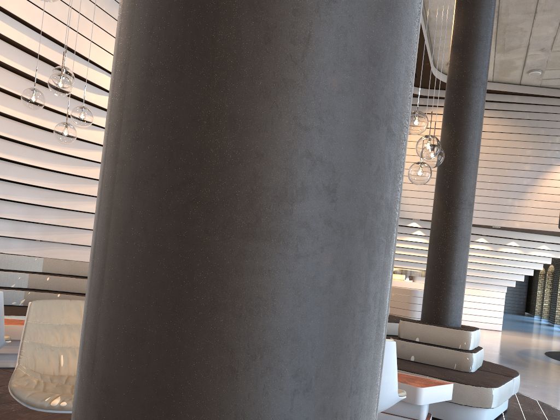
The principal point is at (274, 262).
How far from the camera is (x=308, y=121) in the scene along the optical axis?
451 millimetres

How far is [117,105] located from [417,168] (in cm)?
320

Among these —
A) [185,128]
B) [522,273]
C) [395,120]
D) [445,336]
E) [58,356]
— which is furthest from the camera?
[522,273]

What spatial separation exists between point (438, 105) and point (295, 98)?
13.0 m

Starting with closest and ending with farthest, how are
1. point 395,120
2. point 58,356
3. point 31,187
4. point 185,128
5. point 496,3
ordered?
point 185,128, point 395,120, point 58,356, point 31,187, point 496,3

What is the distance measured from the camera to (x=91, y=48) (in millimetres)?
4687

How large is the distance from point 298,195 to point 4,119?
4.78 metres

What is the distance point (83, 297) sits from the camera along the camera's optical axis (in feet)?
16.8

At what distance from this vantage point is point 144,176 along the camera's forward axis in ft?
1.54

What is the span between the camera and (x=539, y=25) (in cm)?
907

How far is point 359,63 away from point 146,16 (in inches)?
8.6

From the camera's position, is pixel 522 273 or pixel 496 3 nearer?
pixel 496 3

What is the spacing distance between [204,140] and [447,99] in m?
4.81

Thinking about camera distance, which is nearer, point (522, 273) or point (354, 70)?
point (354, 70)

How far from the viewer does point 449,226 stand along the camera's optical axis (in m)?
4.53

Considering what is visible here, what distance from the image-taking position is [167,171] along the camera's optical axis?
456 mm

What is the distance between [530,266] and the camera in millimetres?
13140

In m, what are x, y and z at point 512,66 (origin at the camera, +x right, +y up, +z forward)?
(5.34, 4.39, 10.83)

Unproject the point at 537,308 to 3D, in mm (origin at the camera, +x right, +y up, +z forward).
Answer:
(13356, -2332, 24445)

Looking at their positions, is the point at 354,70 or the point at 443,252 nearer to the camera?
the point at 354,70

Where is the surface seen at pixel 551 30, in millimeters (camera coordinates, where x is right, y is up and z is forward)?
(5271, 4410, 9172)

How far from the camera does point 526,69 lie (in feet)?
35.7

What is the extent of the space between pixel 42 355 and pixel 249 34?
2.53m
